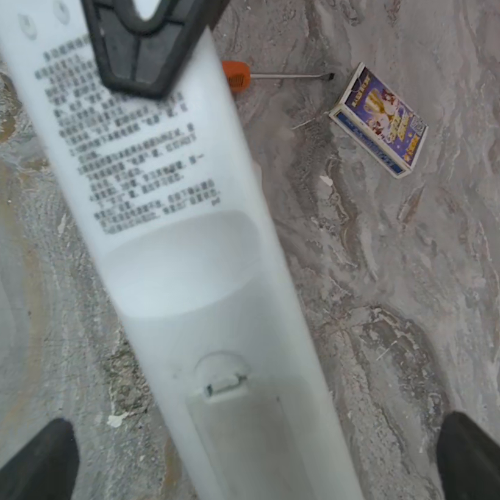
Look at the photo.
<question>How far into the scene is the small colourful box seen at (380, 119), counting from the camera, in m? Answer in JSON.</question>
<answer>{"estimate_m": 0.368}</answer>
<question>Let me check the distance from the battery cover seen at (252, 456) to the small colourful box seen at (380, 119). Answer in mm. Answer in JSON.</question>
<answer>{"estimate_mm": 309}</answer>
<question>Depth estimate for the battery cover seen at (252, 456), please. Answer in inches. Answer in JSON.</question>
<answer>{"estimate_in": 4.6}</answer>
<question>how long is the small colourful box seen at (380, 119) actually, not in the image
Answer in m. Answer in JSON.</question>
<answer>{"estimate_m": 0.090}</answer>
